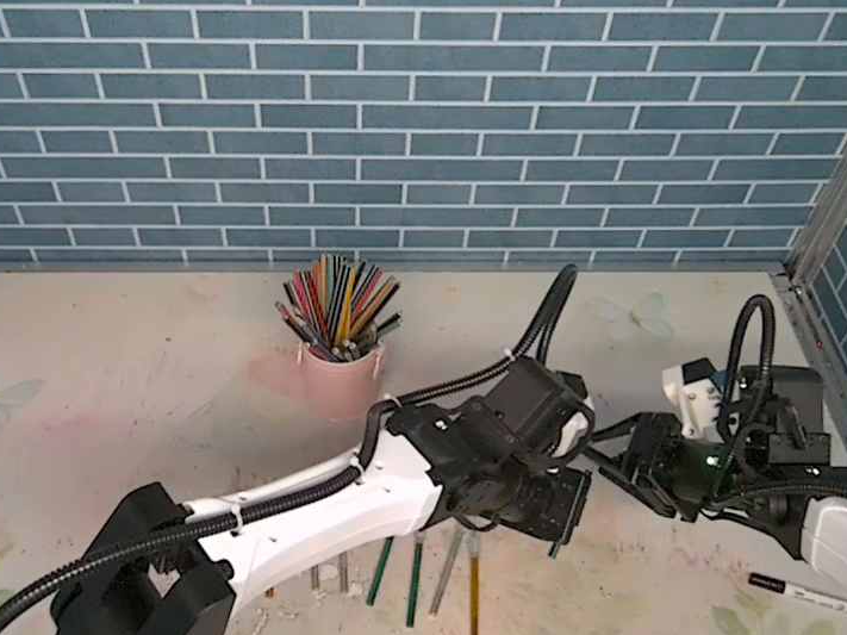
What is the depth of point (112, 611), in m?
0.523
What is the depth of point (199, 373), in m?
1.120
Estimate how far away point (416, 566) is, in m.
0.949
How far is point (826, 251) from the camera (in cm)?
123.5
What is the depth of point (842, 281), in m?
1.197
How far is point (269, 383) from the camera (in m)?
1.108
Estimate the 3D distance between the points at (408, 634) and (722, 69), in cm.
73.8
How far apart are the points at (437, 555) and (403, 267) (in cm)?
44.6
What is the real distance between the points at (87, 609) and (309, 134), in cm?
72.1
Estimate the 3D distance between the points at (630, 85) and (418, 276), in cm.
37.2
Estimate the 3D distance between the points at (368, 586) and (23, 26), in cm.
73.0
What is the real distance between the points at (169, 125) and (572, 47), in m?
0.492
